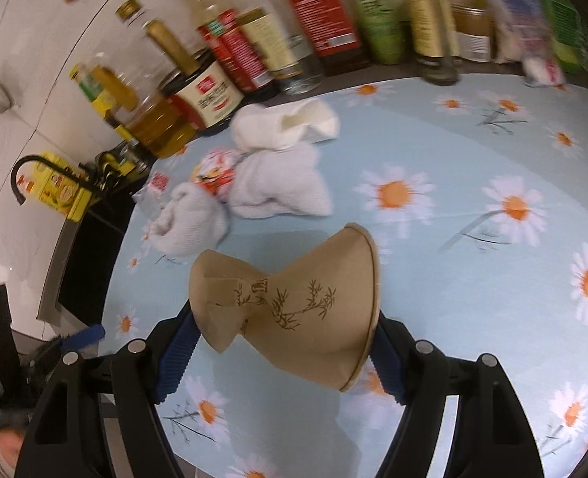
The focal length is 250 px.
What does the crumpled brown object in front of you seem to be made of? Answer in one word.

Paper

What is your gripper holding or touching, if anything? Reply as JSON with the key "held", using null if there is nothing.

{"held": "crushed brown paper cup"}

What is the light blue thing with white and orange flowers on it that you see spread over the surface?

A daisy-print tablecloth

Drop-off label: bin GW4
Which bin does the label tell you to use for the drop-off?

The label says to use bin GW4.

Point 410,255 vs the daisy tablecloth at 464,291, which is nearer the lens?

the daisy tablecloth at 464,291

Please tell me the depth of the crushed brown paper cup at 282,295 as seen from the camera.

8.6 centimeters

